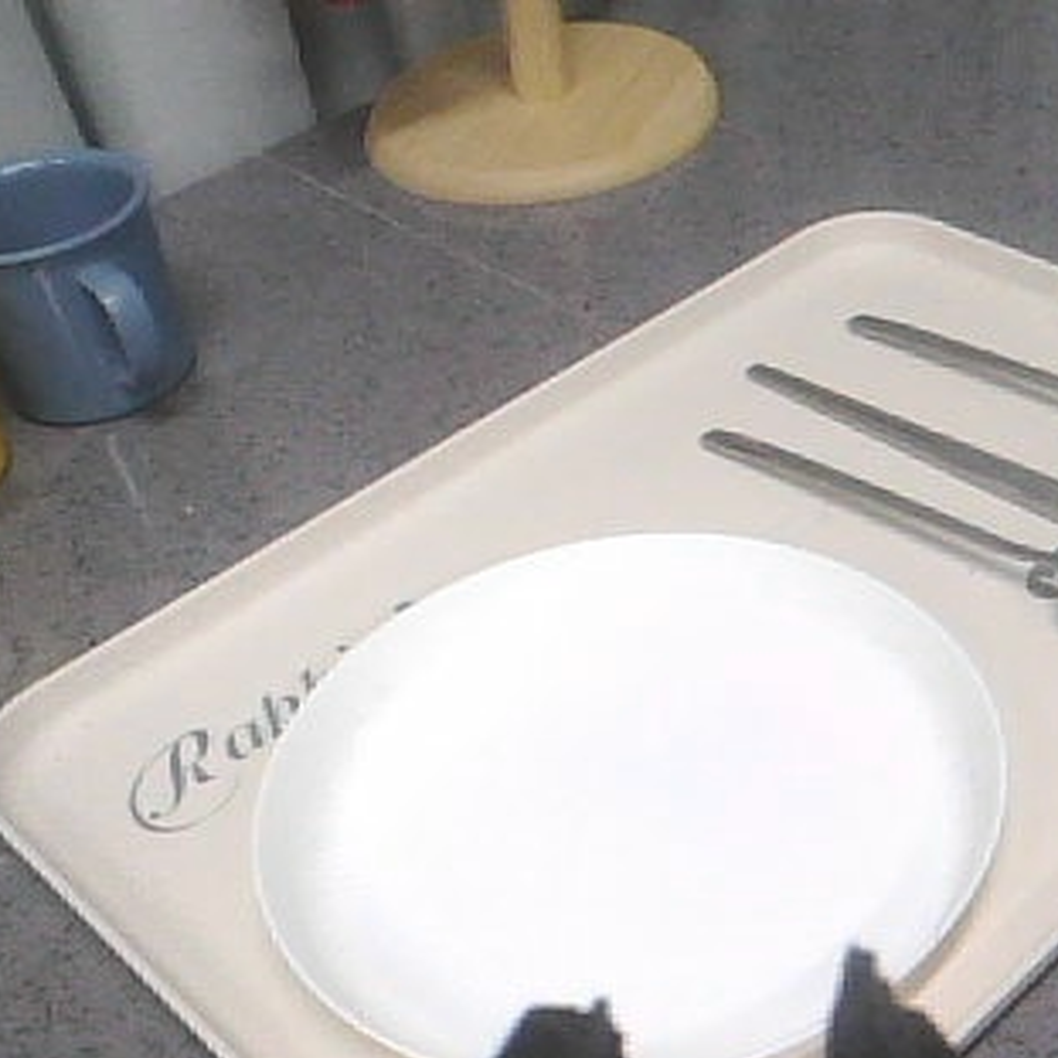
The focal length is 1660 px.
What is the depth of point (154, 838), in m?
0.435
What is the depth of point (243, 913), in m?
0.414
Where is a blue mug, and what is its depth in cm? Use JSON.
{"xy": [49, 239], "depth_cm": 57.8}
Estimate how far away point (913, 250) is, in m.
0.607
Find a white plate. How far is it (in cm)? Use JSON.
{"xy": [644, 773], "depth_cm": 43.2}
